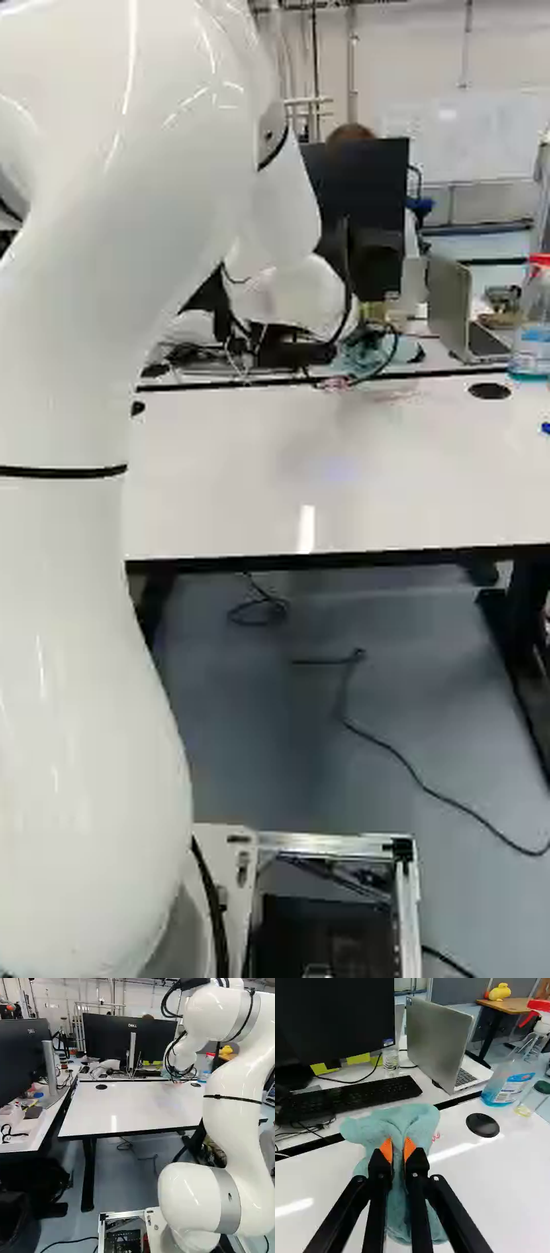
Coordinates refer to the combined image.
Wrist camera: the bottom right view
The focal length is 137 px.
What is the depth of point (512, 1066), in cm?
35.4
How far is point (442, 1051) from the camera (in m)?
0.421
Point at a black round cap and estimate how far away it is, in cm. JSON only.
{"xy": [483, 1124], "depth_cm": 39.6}
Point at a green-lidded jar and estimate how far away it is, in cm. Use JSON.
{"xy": [535, 1098], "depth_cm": 36.8}
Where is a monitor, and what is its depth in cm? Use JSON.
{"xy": [307, 1012], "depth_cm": 28.8}
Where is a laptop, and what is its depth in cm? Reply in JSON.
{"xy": [439, 1035], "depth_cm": 40.6}
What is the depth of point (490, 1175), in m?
0.306
